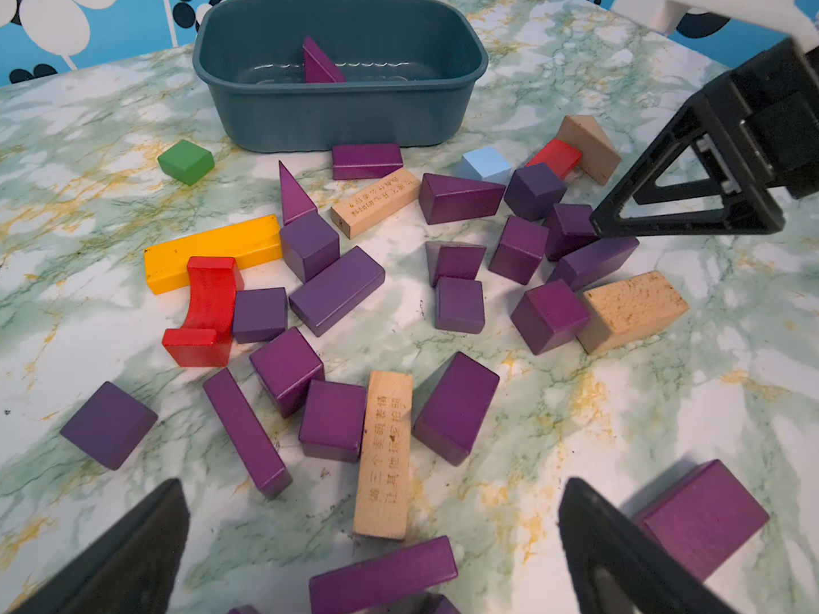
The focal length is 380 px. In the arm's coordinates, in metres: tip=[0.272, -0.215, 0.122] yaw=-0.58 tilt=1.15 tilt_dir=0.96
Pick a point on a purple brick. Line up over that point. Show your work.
Purple brick: pixel (382, 577)
Spot straight below the gripper: (353, 551)
Error right in the picture ≈ 0.011 m
Error up in the picture ≈ -0.011 m
Picture right, in the arm's axes = (cos(yaw), sin(yaw)) = (cos(-0.58), sin(-0.58)) = (0.836, -0.548)
Picture up, in the arm's axes = (-sin(yaw), cos(yaw)) = (0.548, 0.836)
Move = error right × picture right + error up × picture up = 0.011 × (0.836, -0.548) + (-0.011) × (0.548, 0.836) = (0.003, -0.015) m
Goal = tip + move = (0.272, -0.215) + (0.003, -0.015) = (0.275, -0.230) m
Length of the move = √(0.003² + (-0.015)²) = 0.015 m
Lined up already (within 0.02 m)? 0.015 < 0.02, so yes
